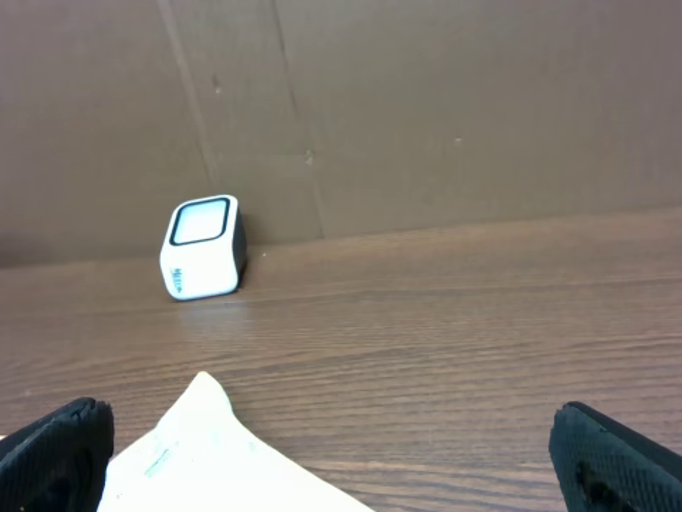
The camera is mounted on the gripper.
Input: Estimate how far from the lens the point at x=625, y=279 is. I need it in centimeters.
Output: 44.6
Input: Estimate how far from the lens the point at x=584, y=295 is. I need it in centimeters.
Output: 43.7
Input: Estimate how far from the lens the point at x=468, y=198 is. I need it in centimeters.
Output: 61.0
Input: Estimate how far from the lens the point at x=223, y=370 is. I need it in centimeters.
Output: 42.6
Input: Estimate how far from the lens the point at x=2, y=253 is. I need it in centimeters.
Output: 80.2
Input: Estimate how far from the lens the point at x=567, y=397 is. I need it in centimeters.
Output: 32.9
